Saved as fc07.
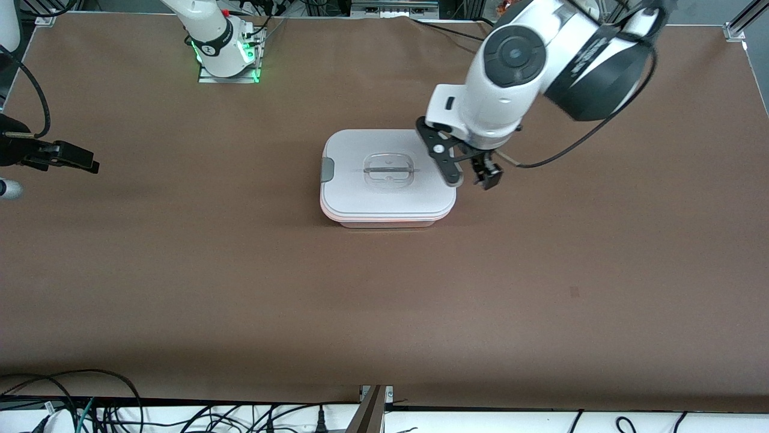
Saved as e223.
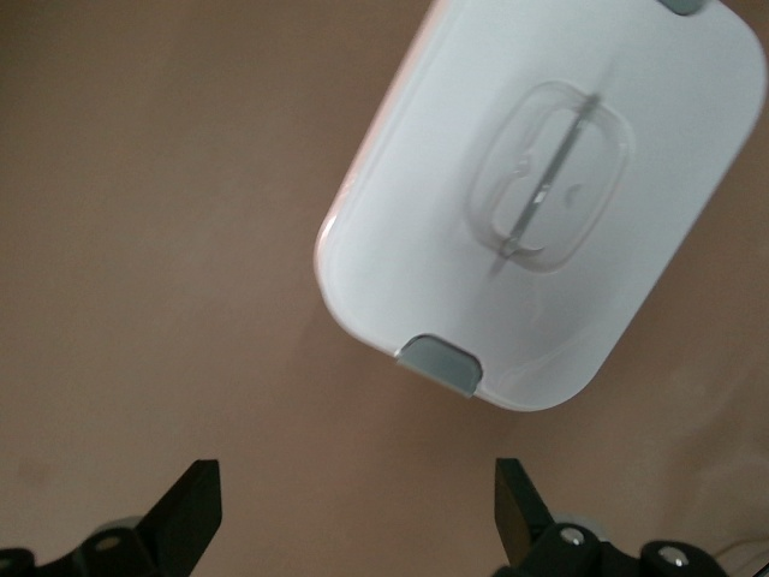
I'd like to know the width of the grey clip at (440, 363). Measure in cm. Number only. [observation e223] 2.9
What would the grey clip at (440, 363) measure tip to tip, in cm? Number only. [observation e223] 6.1
